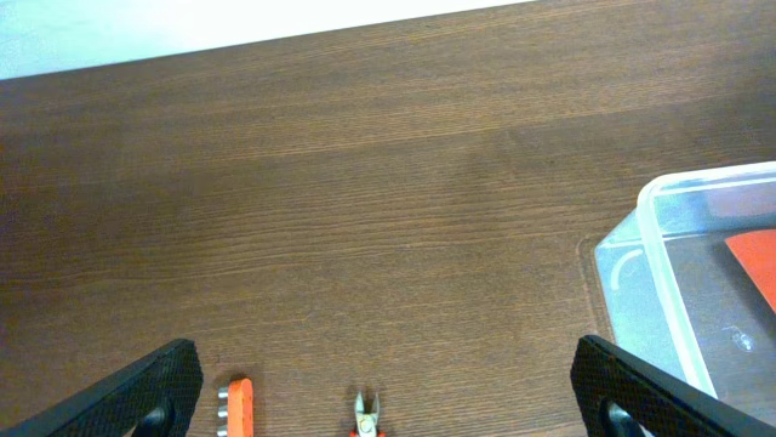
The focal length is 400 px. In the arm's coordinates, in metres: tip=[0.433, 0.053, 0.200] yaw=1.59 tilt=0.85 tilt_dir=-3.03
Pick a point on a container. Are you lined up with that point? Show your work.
Container: at (688, 339)
Spot straight below the gripper: (417, 374)
Offset right in the picture ~ 0.135 m
Offset up in the picture ~ 0.014 m
Picture right, in the arm's axes = (cos(yaw), sin(yaw)) = (cos(1.59), sin(1.59)) = (-0.019, 1.000)
Picture up, in the arm's axes = (-sin(yaw), cos(yaw)) = (-1.000, -0.019)
Move = offset right * picture right + offset up * picture up = 0.135 * (-0.019, 1.000) + 0.014 * (-1.000, -0.019) = (-0.017, 0.135) m
Goal = tip + move = (0.433, 0.053) + (-0.017, 0.135) = (0.416, 0.188) m
Length of the move = sqrt((-0.017)**2 + 0.135**2) = 0.136 m
Lined up (within 0.02 m)? 0.136 >= 0.02, so no
